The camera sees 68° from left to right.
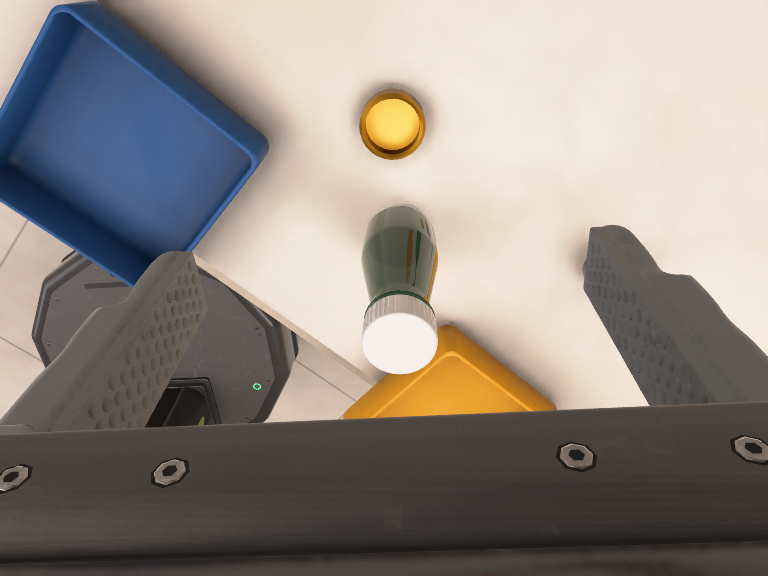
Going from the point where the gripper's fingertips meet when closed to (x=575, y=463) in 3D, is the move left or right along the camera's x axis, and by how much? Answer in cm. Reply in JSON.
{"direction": "right", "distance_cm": 2.1}

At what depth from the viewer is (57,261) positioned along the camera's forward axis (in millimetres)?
1346

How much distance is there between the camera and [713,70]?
30.1 centimetres

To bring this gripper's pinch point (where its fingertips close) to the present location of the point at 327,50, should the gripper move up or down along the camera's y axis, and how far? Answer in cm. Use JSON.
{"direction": "up", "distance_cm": 12.0}

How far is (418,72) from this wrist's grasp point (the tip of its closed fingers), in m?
0.180

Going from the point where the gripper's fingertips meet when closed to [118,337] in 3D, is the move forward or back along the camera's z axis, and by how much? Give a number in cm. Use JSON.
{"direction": "back", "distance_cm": 3.9}

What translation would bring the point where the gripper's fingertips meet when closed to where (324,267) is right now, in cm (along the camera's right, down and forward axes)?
(-4.0, -0.8, 20.1)

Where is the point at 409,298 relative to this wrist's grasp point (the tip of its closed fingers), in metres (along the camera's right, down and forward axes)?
(0.010, 0.010, 0.093)

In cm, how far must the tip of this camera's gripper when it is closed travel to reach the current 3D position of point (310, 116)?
18.4

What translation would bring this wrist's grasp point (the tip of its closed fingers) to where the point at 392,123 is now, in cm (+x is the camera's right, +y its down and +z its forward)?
(0.3, -8.6, 15.2)

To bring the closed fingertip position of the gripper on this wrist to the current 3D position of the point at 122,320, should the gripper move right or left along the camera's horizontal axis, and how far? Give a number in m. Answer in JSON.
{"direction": "left", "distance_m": 0.061}

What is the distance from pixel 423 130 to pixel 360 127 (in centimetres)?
3.4

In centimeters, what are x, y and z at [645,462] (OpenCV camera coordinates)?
(3.1, 2.1, 6.8)

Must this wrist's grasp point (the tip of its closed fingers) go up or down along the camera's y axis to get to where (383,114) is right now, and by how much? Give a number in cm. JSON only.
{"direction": "up", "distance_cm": 9.0}

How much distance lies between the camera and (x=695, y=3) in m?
0.286

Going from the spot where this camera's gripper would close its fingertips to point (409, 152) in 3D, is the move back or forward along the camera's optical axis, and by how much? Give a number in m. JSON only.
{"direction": "forward", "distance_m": 0.150}

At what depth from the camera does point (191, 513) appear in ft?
0.217

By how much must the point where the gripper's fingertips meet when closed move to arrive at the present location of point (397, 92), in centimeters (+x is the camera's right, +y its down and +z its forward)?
(0.5, -9.8, 13.7)

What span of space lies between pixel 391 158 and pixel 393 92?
0.035 meters

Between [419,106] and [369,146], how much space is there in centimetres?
3.4
